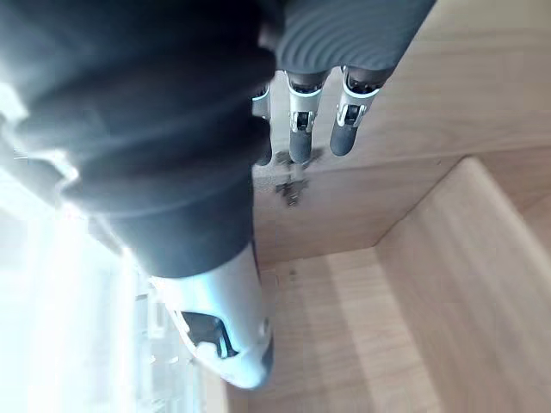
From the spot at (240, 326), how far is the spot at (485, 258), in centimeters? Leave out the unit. 38.0
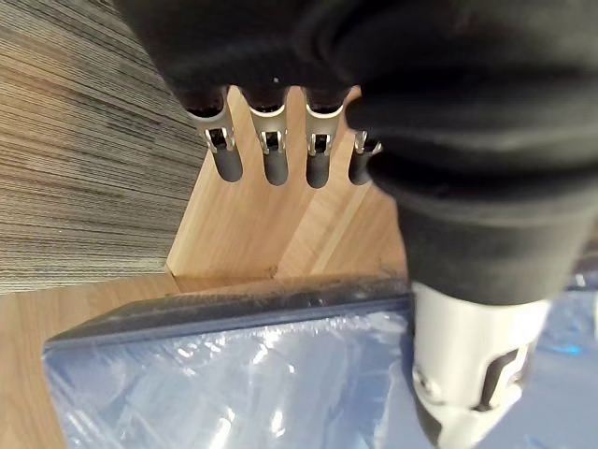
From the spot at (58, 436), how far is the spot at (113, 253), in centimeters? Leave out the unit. 39.0
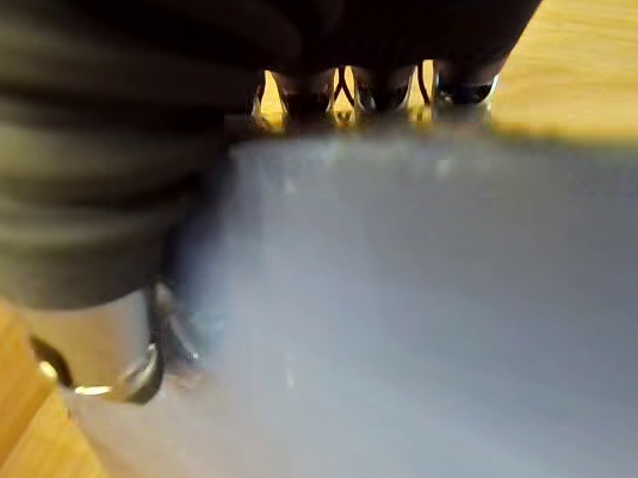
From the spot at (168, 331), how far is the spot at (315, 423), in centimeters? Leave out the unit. 5.5
